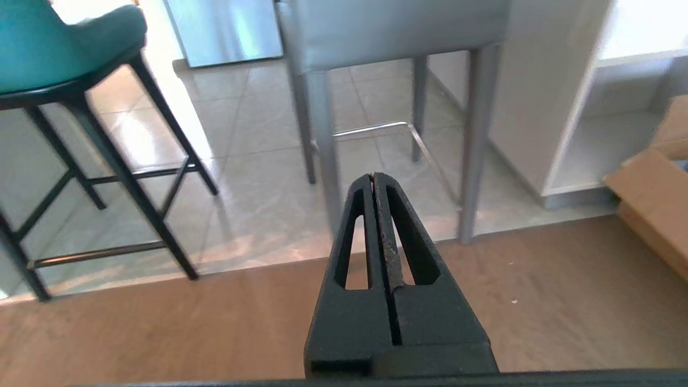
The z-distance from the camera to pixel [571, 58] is 744 millimetres.
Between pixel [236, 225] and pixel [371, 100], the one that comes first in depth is pixel [236, 225].
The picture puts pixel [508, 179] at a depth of 1146 millimetres.
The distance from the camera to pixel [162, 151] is 1484 millimetres.
